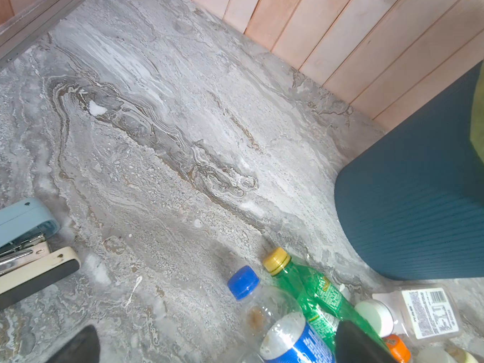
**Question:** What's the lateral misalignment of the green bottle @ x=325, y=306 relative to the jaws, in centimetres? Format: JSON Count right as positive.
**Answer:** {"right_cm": 12.4}

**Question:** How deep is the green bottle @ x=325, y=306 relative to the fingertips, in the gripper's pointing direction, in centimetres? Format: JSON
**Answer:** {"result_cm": 12.9}

